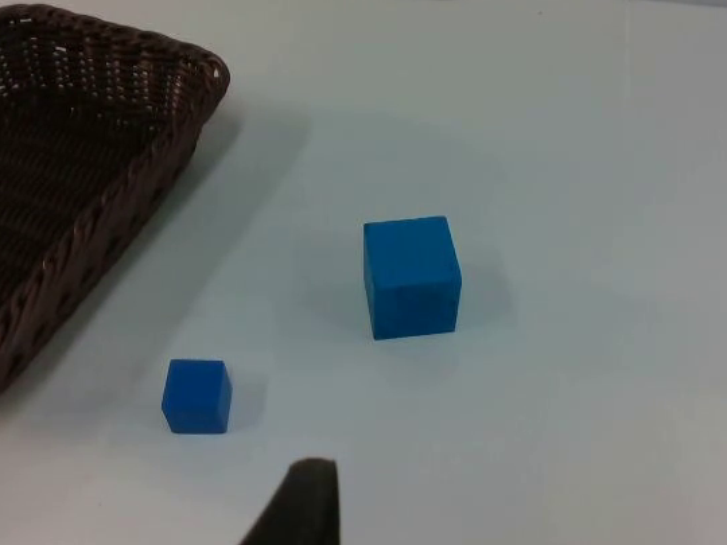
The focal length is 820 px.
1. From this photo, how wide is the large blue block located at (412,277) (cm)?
5.3 centimeters.
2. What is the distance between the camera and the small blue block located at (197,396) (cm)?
42.4 centimeters.
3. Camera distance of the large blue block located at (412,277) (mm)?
449 millimeters.
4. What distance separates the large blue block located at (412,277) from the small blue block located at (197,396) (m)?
0.131 meters.
